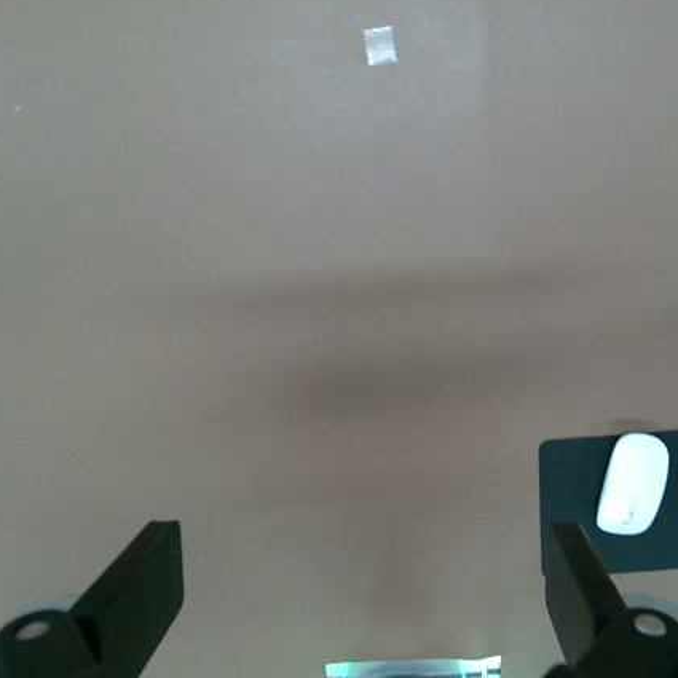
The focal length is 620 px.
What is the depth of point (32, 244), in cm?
56.7
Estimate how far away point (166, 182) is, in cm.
55.5
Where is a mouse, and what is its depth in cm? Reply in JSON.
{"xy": [638, 466], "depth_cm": 61.5}
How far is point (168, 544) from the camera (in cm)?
14.2
